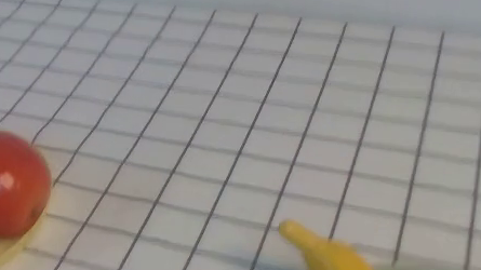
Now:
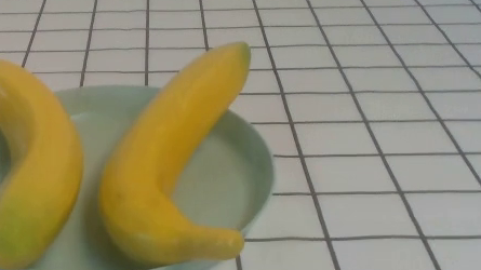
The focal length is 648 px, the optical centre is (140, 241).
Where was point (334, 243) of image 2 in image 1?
out of view
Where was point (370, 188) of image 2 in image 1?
out of view
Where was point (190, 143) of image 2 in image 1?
out of view
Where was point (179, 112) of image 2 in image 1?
out of view
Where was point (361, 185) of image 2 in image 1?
out of view
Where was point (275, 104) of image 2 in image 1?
out of view
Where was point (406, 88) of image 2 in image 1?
out of view
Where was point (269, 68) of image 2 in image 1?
out of view
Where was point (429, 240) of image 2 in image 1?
out of view
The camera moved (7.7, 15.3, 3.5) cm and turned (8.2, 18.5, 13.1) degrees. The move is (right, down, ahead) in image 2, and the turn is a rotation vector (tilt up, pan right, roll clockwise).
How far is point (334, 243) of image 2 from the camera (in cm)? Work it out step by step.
Same point in image 1: out of view, so can't triangulate
Depth ≈ 34.4 cm
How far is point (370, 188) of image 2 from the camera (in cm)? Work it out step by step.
Same point in image 1: out of view, so can't triangulate
Depth ≈ 38.2 cm
